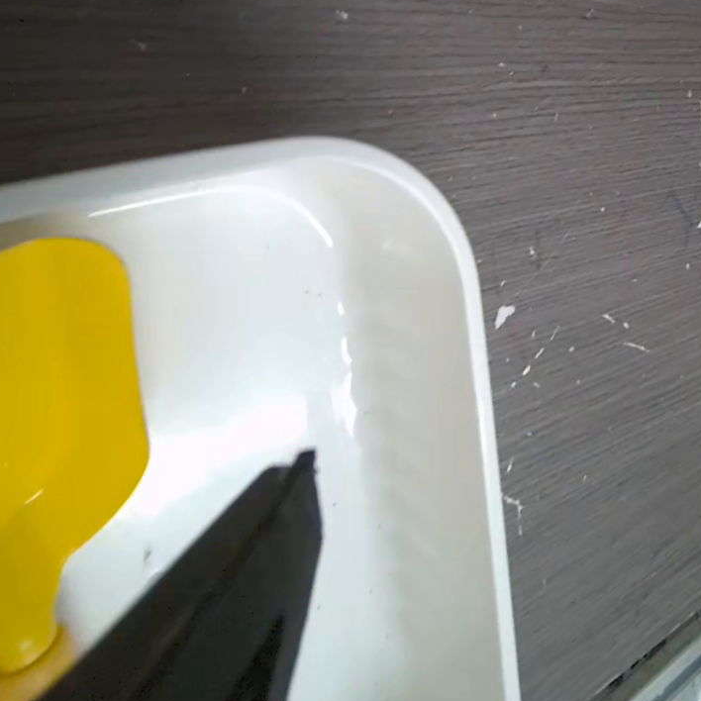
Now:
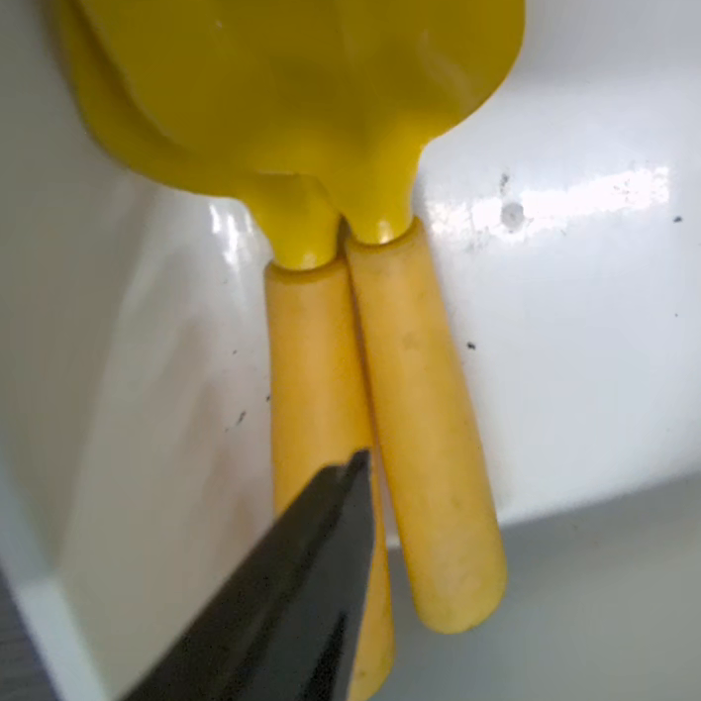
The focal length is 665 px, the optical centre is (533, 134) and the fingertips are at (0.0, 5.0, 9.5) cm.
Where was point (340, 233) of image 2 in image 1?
out of view
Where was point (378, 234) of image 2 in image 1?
[22, 656]
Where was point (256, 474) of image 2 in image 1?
out of view
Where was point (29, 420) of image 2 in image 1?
out of view
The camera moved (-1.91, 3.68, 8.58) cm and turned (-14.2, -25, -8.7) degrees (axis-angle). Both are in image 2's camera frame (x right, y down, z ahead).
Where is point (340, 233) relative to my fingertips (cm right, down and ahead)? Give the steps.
Match in image 1: out of view, so can't triangulate
Depth ≈ 14.0 cm
Right of the camera = (x − centre x) × depth / focal length = (340 − 533) × 14.0 / 665 = -4.1 cm
Down from the camera = (y − centre y) × depth / focal length = (233 − 134) × 14.0 / 665 = 2.1 cm
From the fingertips = (right, down, depth) − fingertips = (-4.1, 2.1, 14.0) − (0.0, 5.0, 9.5) = (-4.1, -2.9, 4.5) cm
If I closed now, would that point be between the fingertips? no
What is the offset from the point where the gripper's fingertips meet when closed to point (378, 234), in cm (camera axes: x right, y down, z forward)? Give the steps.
Match in image 1: (22, 656)
Lens distortion: small, but non-square pixels can throw off triangulation
Depth ≈ 13.6 cm
Right of the camera = (x − centre x) × depth / focal length = (378 − 533) × 13.6 / 665 = -3.2 cm
Down from the camera = (y − centre y) × depth / focal length = (234 − 134) × 13.6 / 665 = 2.0 cm
From the fingertips = (right, down, depth) − fingertips = (-3.2, 2.0, 13.6) − (0.0, 5.0, 9.5) = (-3.2, -3.0, 4.1) cm
If I closed now, would that point be between the fingertips? no
